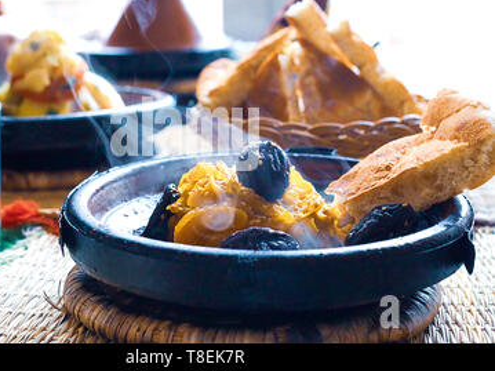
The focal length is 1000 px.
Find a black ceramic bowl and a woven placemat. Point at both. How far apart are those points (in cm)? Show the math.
Black ceramic bowl: at (243, 265), depth ~ 56.0 cm
Woven placemat: at (233, 327), depth ~ 58.6 cm
Difference across the image ~ 4.0 cm
Depth difference = 58.6 - 56.0 = 2.6 cm
Straight-line distance = sqrt(difference across the image**2 + depth difference**2) = sqrt(4.0**2 + 2.6**2) = 4.8 cm
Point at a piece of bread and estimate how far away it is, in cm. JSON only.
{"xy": [334, 90], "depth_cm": 92.0}
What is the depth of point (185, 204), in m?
0.632
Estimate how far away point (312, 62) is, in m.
0.927
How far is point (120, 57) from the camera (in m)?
1.106
